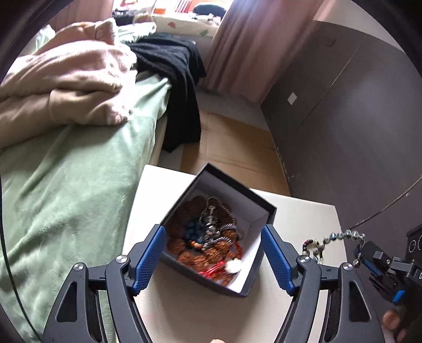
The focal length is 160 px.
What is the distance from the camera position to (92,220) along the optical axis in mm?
157

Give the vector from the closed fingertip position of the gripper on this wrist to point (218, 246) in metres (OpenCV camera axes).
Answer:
(0.008, 0.037, 0.043)

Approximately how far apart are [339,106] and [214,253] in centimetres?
97.7

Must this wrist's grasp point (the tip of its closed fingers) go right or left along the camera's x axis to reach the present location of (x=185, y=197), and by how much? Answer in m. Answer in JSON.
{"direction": "left", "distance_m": 0.030}

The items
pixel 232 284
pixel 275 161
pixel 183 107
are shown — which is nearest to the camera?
pixel 232 284

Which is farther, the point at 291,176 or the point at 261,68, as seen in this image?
the point at 261,68

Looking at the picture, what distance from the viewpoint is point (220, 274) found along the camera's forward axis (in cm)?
16.8

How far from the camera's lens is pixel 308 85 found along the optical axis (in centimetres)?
85.3

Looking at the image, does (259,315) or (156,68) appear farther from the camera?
(156,68)

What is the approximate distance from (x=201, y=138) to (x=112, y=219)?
85.7 cm

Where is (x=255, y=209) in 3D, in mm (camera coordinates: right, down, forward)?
(57, 35, 206)

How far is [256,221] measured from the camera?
0.216m

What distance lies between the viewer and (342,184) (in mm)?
593

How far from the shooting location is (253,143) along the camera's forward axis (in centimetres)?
111.3

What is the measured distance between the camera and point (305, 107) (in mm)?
891

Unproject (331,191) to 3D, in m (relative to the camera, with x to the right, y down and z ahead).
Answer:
(0.598, 0.044, 0.661)

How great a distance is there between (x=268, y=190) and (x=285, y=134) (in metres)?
0.501

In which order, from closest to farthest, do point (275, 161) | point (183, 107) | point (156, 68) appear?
point (156, 68) → point (183, 107) → point (275, 161)

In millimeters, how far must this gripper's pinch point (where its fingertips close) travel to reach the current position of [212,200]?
79

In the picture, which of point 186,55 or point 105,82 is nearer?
point 105,82

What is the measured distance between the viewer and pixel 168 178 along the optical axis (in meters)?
0.226

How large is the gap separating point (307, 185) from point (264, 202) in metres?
0.808

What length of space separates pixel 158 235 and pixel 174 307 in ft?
0.371

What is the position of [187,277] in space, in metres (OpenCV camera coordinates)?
(-0.029, 0.110, 0.164)

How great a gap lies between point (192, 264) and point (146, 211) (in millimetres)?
89

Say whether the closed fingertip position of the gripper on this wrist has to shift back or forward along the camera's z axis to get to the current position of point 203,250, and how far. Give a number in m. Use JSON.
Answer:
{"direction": "forward", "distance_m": 0.041}

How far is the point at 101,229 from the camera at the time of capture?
0.523ft
